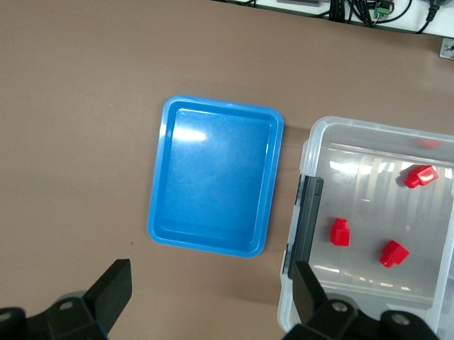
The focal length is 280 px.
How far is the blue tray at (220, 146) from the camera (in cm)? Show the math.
Actual span ≈ 33.0 cm
Opposite edges: (204, 250), (225, 102)
Span in the image = √((225 - 204)² + (250 - 102)²) = 149 px
Distance = focal length · actual span / span in the image = 280 · 33.0 / 149 = 62.0 cm
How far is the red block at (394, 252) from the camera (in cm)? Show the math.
Actual span ≈ 5.6 cm
Opposite edges: (384, 265), (401, 245)
Span in the image = √((401 - 384)² + (265 - 245)²) = 26 px
Distance = focal length · actual span / span in the image = 280 · 5.6 / 26 = 60.3 cm
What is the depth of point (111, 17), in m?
0.613
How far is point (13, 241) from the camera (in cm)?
65.3
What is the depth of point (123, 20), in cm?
61.3
